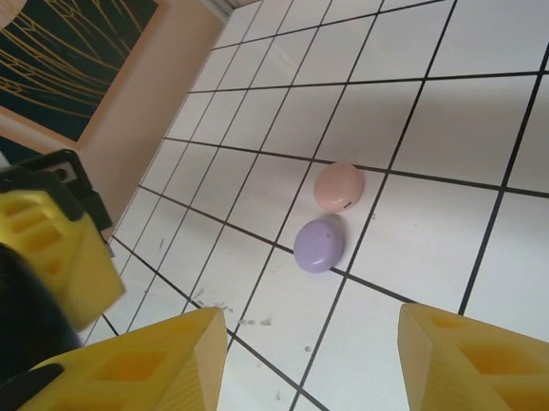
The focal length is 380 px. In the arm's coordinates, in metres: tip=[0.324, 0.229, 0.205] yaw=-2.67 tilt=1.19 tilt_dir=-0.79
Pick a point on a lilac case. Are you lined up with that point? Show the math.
Lilac case: at (318, 245)
Where the gripper would land, going straight down: (512, 397)
Offset right in the picture ≈ -0.117 m
Offset up in the picture ≈ 0.126 m
Picture right, in the arm's axes = (cos(yaw), sin(yaw)) = (cos(-2.67), sin(-2.67)) = (-0.891, -0.454)
Picture up, in the arm's axes = (-sin(yaw), cos(yaw)) = (0.454, -0.891)
Move = offset right · picture right + offset up · picture up = -0.117 · (-0.891, -0.454) + 0.126 · (0.454, -0.891) = (0.161, -0.059) m
Target = tip + move = (0.324, 0.229) + (0.161, -0.059) = (0.485, 0.170) m
Length of the move = √(0.161² + (-0.059)²) = 0.171 m
Lined up (within 0.02 m)? 0.171 ≥ 0.02, so no
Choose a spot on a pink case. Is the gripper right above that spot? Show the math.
Pink case: at (339, 186)
Where the gripper would land, going straight down: (512, 397)
Offset right in the picture ≈ -0.089 m
Offset up in the picture ≈ 0.177 m
Picture right, in the arm's axes = (cos(yaw), sin(yaw)) = (cos(-2.67), sin(-2.67)) = (-0.891, -0.454)
Picture up, in the arm's axes = (-sin(yaw), cos(yaw)) = (0.454, -0.891)
Move = offset right · picture right + offset up · picture up = -0.089 · (-0.891, -0.454) + 0.177 · (0.454, -0.891) = (0.160, -0.117) m
Target = tip + move = (0.324, 0.229) + (0.160, -0.117) = (0.484, 0.112) m
Length of the move = √(0.160² + (-0.117)²) = 0.198 m
Lined up (within 0.02 m)? 0.198 ≥ 0.02, so no
